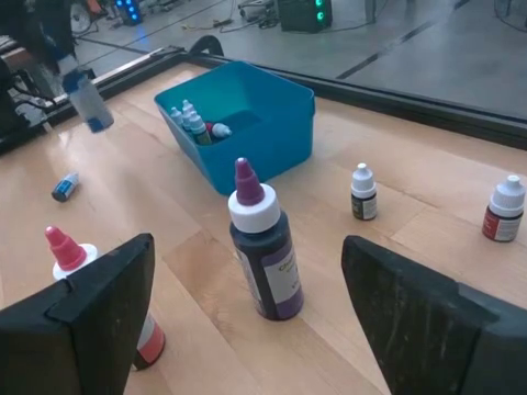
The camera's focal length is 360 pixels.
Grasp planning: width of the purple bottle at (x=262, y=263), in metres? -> 0.032 metres
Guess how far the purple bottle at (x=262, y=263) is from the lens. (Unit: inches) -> 7.9 inches
